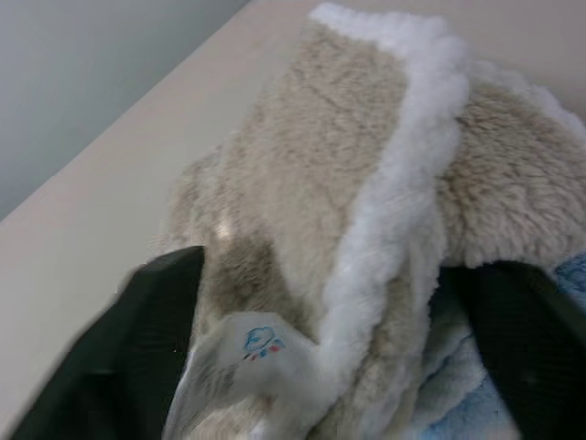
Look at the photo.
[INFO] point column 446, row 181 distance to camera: 7.5 cm
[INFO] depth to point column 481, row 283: 7.7 cm
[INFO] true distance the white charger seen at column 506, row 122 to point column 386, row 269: White charger not visible
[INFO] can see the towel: Yes
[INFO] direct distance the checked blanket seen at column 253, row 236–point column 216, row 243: Can't see any checked blanket
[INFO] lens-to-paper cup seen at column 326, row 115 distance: Not in this picture
